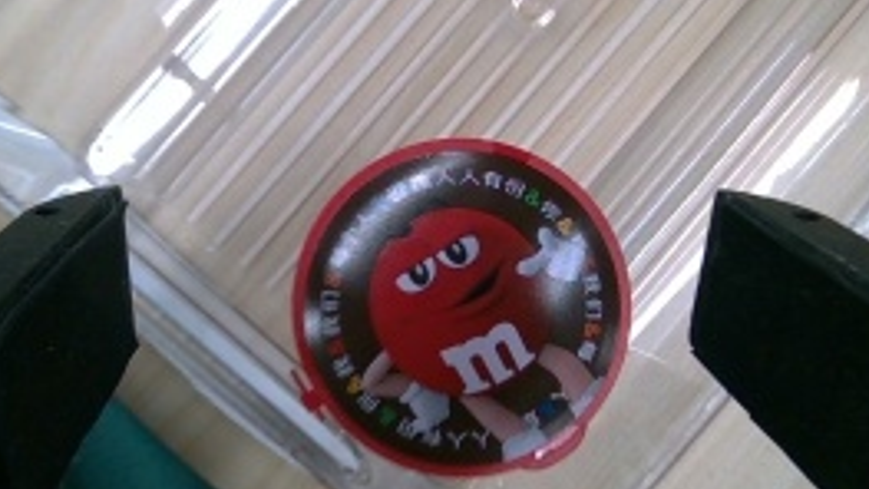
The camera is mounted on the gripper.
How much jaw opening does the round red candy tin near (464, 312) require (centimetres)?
6.1
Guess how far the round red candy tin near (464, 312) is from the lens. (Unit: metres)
0.132
